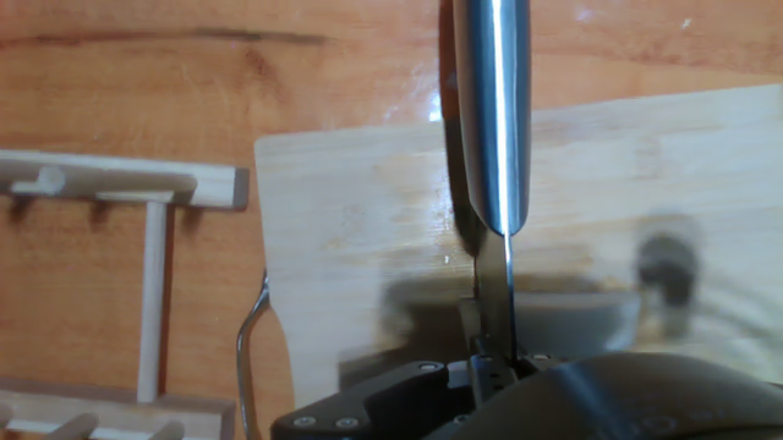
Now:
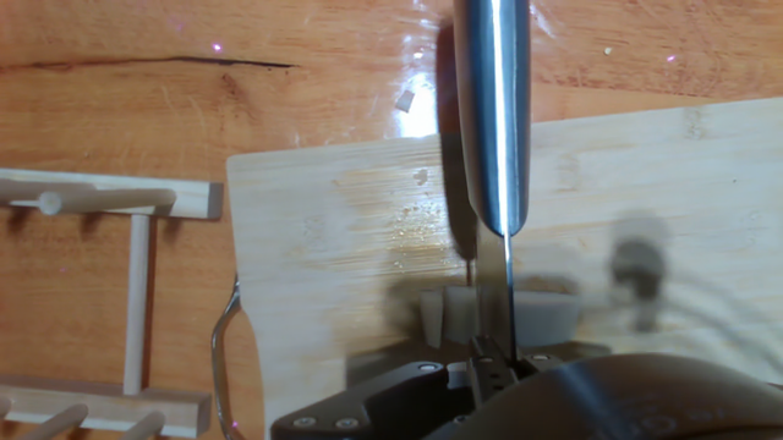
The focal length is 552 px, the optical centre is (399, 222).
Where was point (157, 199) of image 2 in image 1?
[175, 184]
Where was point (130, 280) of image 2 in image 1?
[145, 276]
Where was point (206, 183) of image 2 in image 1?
[231, 168]
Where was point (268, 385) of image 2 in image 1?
[299, 395]
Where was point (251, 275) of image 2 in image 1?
[281, 272]
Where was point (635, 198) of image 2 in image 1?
[718, 189]
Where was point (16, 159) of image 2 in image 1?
[19, 140]
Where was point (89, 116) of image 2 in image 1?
[101, 93]
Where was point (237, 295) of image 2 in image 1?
[266, 292]
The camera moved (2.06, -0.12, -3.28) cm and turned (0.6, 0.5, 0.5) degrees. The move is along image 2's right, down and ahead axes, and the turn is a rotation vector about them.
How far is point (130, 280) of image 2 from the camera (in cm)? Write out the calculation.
Match in image 1: (145, 276)
Lens distortion: small
With the camera's turn undone = (145, 276) rotated by (-0.6, -0.5, -0.5) degrees = (139, 284)
Parallax in x = 139 - 130 = 9 px, too small to triangulate
Estimated depth: about 29.8 cm
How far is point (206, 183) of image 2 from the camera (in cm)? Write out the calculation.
Match in image 1: (231, 168)
Lens distortion: small
With the camera's turn undone = (231, 168) rotated by (-0.6, -0.5, -0.5) degrees = (225, 175)
Parallax in x = 225 - 206 = 19 px
Pixels from centre = 225 - 399 = -174 px
Depth = (focal length * move right - pixels from centre * move ahead) / parallax = (552 * 2.06 - (-174) * (-3.28)) / 19 = (1137.12 - 570.72) / 19 = 566.4 / 19 = 29.8 cm
